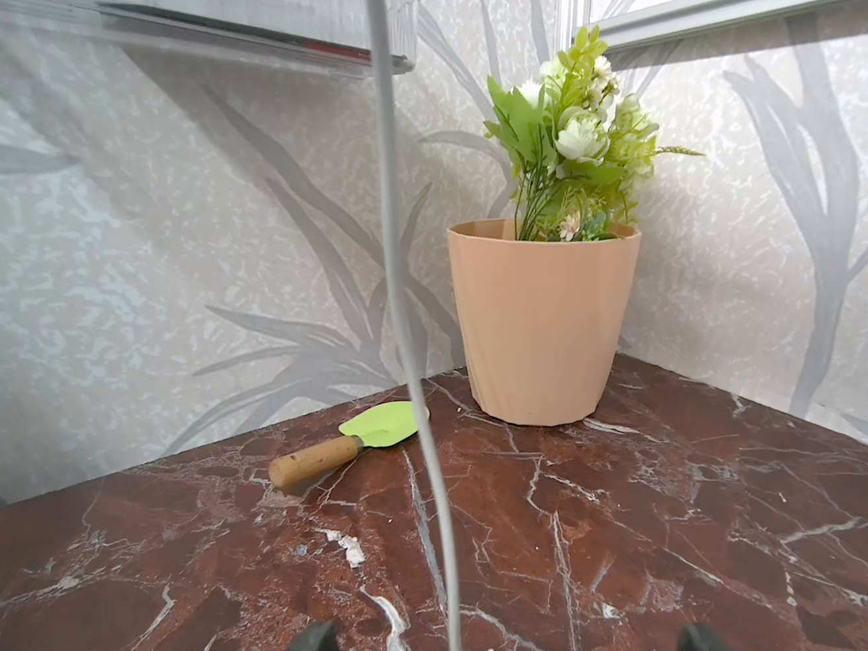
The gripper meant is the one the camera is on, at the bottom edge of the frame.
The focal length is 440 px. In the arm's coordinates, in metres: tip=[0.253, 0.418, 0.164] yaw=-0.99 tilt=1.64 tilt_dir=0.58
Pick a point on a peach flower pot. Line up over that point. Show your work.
Peach flower pot: pixel (542, 319)
Spot straight below the gripper: below the image
Error right in the image ≈ 0.043 m
Error up in the image ≈ 0.331 m
Image right, in the arm's axes = (cos(yaw), sin(yaw)) = (cos(-0.99), sin(-0.99)) = (0.549, -0.836)
Image up, in the arm's axes = (-sin(yaw), cos(yaw)) = (0.836, 0.549)
Move = error right · image right + error up · image up = 0.043 · (0.549, -0.836) + 0.331 · (0.836, 0.549) = (0.300, 0.146) m
New position = tip + move = (0.253, 0.418) + (0.300, 0.146) = (0.553, 0.564) m
Distance to move = √(0.300² + 0.146²) = 0.334 m
Lined up before moving (within 0.02 m)? 0.334 ≥ 0.02, so no
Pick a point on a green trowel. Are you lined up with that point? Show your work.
Green trowel: pixel (356, 443)
Spot straight below the gripper: below the image
Error right in the image ≈ -0.132 m
Error up in the image ≈ 0.304 m
Image right, in the arm's axes = (cos(yaw), sin(yaw)) = (cos(-0.99), sin(-0.99)) = (0.549, -0.836)
Image up, in the arm's axes = (-sin(yaw), cos(yaw)) = (0.836, 0.549)
Move = error right · image right + error up · image up = -0.132 · (0.549, -0.836) + 0.304 · (0.836, 0.549) = (0.182, 0.277) m
New position = tip + move = (0.253, 0.418) + (0.182, 0.277) = (0.435, 0.695) m
Distance to move = √(0.182² + 0.277²) = 0.331 m
Lined up (within 0.02 m)? 0.331 ≥ 0.02, so no
